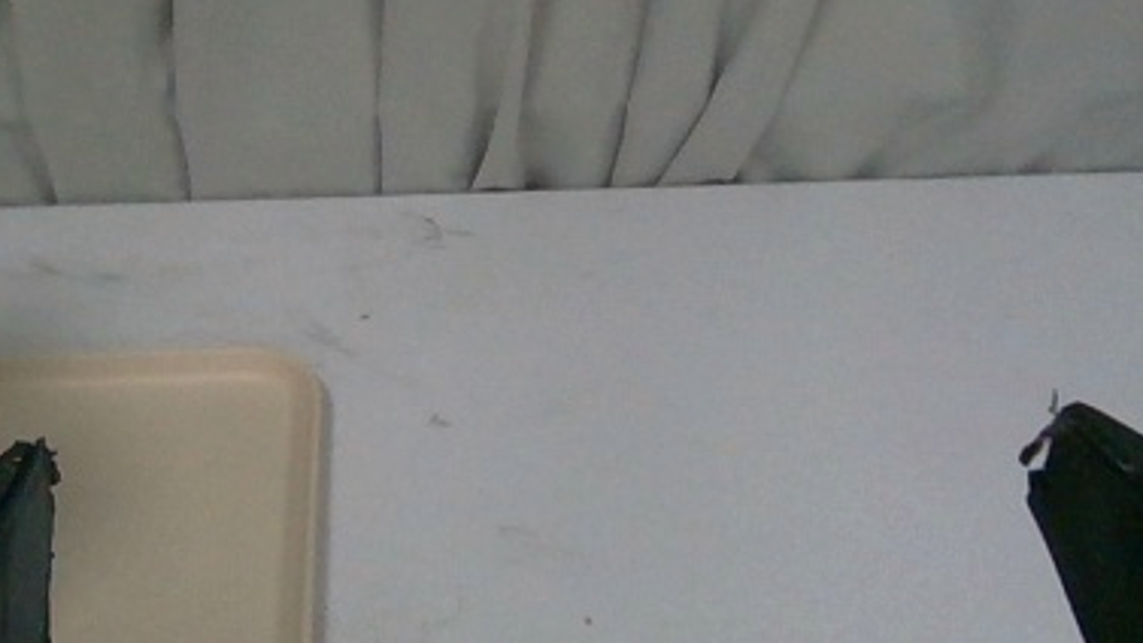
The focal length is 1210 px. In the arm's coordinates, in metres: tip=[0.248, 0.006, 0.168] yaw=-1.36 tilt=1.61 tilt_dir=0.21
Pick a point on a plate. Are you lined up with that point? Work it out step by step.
Plate: pixel (189, 562)
Spot straight below the gripper: below the picture
Gap right in the picture: about -0.088 m
Gap up in the picture: about 0.237 m
Picture right, in the arm's axes = (cos(yaw), sin(yaw)) = (cos(-1.36), sin(-1.36)) = (0.209, -0.978)
Picture up, in the arm's axes = (-sin(yaw), cos(yaw)) = (0.978, 0.209)
Move = gap right * picture right + gap up * picture up = -0.088 * (0.209, -0.978) + 0.237 * (0.978, 0.209) = (0.213, 0.136) m
New position = tip + move = (0.248, 0.006) + (0.213, 0.136) = (0.461, 0.142) m
Distance to move = sqrt(0.213^2 + 0.136^2) = 0.253 m
Lined up (within 0.02 m)? 0.253 >= 0.02, so no
